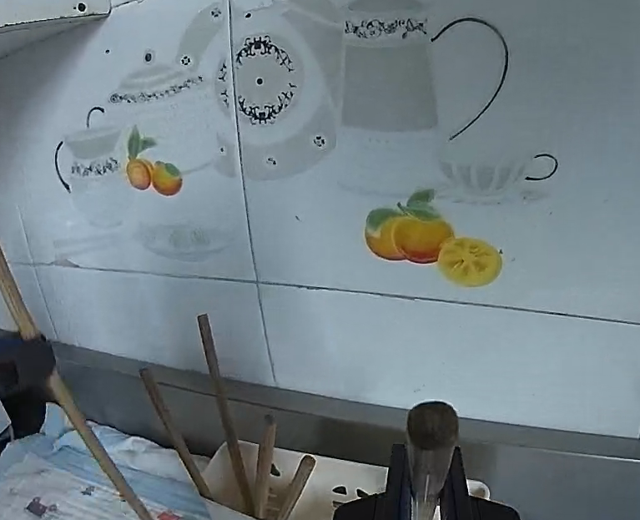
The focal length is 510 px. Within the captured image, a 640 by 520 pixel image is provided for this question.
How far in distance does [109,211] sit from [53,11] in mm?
202

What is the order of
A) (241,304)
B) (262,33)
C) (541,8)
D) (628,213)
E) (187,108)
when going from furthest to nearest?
(241,304) → (187,108) → (262,33) → (628,213) → (541,8)

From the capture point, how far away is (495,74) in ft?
0.962

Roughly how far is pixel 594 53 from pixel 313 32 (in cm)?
18.2

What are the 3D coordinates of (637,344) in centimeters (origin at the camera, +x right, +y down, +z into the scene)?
(22.7, 5.6, 31.6)

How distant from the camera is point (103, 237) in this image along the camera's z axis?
1.593 feet

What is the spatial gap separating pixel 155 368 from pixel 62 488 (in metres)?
0.196

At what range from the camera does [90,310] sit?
0.545 m

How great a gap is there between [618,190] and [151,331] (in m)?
0.444

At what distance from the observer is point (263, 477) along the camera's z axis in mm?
354

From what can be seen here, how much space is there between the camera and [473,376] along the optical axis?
1.256ft

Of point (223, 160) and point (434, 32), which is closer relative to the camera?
point (434, 32)

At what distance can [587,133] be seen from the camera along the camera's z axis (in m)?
0.282

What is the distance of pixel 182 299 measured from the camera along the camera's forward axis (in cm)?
47.4

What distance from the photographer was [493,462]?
1.231ft

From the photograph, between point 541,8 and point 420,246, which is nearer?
point 541,8

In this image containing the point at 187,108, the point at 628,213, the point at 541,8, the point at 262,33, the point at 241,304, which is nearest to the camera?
the point at 541,8

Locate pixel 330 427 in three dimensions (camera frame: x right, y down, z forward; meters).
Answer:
(0.006, 0.144, 0.429)

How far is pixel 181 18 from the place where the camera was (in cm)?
36.3

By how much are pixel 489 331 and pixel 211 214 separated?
241 millimetres

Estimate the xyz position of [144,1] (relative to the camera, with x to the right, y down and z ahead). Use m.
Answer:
(-0.151, -0.213, 0.369)

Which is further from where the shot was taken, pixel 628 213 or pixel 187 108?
pixel 187 108

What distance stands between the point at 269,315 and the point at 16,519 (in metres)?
0.396
